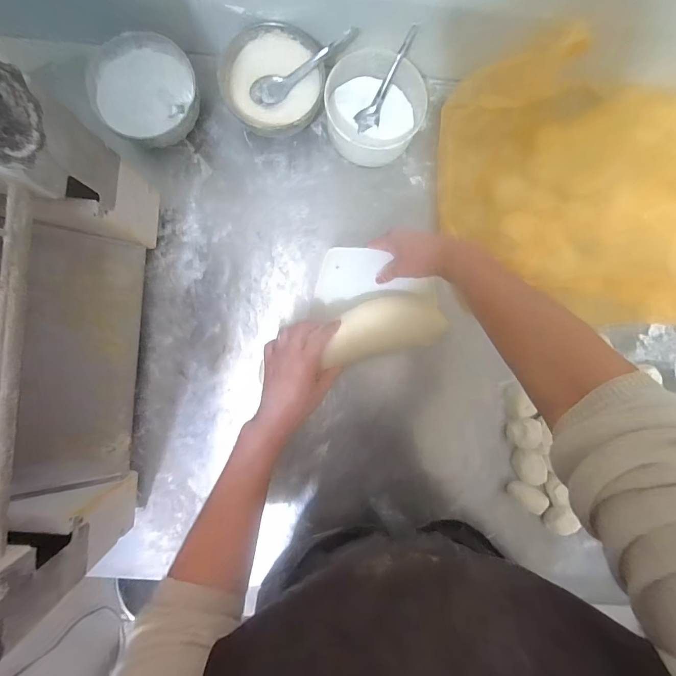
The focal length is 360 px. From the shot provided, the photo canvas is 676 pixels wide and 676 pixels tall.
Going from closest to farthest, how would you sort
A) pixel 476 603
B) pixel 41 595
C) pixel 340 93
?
pixel 476 603 < pixel 41 595 < pixel 340 93

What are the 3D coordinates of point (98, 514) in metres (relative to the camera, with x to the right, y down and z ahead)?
(-0.286, 0.210, 0.425)

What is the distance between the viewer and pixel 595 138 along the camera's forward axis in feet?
1.69

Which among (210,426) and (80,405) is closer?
(80,405)

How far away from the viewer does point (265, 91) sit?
49.5 centimetres

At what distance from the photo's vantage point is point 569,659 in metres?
0.19

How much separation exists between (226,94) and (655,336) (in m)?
0.73

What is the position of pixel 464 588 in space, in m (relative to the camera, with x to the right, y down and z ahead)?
(0.087, 0.172, 0.244)

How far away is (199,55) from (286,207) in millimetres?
230

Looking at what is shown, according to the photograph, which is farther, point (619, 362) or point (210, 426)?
point (210, 426)

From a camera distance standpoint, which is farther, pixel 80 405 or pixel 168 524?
pixel 168 524

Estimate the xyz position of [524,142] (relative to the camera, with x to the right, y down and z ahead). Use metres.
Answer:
(0.278, -0.292, 0.532)

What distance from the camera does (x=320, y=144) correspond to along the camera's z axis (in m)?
0.54

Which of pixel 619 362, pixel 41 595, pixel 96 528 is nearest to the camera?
pixel 619 362

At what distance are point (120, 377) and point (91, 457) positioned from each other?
0.10m

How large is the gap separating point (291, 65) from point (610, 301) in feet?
1.91

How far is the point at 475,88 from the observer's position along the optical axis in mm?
504

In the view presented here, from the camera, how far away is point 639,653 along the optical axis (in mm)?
187

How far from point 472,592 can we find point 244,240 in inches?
19.38

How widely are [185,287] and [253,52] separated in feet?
1.09

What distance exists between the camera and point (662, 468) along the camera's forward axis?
214 mm

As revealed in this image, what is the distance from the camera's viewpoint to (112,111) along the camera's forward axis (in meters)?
0.47

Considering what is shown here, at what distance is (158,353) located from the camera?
0.53m
